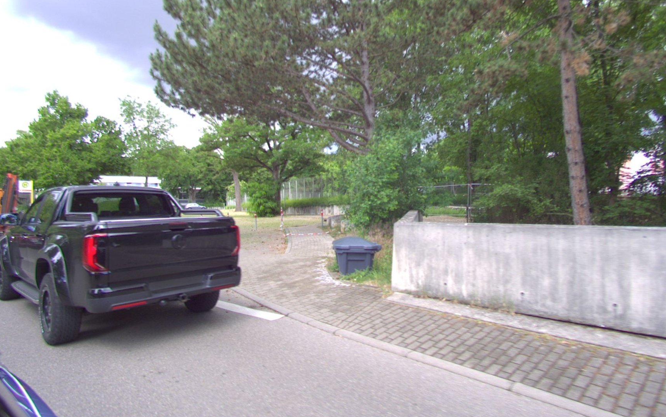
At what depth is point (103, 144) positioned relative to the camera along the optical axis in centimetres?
3668

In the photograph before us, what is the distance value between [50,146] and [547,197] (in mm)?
39519

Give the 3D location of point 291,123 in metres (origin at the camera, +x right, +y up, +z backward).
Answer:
(-3.86, 7.79, -36.63)

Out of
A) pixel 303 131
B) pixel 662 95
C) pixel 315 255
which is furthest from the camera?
pixel 303 131

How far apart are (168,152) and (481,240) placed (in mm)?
40169

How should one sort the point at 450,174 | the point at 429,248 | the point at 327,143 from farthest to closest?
the point at 327,143, the point at 450,174, the point at 429,248

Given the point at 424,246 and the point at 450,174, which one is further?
the point at 450,174

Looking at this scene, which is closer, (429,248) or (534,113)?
(429,248)

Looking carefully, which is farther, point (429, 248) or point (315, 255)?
point (315, 255)

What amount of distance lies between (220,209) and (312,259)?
14.0 feet

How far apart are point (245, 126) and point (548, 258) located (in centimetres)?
3102

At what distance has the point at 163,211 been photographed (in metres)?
4.31

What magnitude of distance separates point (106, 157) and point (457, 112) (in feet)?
120

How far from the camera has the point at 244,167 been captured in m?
36.8

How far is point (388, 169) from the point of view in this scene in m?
9.94

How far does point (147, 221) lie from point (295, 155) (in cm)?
2881

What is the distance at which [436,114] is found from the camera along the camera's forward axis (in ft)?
43.8

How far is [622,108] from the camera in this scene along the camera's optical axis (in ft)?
40.9

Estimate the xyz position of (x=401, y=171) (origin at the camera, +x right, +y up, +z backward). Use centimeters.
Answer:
(198, 104, -1122)

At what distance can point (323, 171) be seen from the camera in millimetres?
37153

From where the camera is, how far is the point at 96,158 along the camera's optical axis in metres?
35.4

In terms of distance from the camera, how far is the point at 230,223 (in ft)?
14.1

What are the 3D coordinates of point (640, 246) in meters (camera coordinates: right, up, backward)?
(3.00, -0.36, -3.78)
